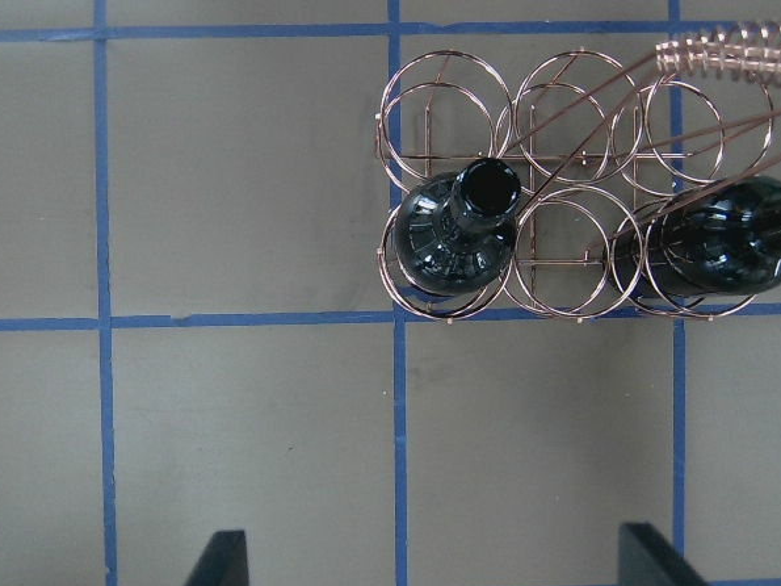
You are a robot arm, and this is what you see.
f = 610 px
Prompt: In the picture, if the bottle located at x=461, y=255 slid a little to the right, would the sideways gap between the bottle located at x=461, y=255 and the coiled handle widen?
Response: No

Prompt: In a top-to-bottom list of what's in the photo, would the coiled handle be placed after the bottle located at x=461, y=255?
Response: No

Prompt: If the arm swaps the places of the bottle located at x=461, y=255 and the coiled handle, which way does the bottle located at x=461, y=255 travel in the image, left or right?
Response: Right

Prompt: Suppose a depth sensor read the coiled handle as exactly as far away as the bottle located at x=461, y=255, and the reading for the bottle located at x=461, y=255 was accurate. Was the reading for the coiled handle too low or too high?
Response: Too high

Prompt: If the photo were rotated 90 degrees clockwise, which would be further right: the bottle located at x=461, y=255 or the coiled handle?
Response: The coiled handle

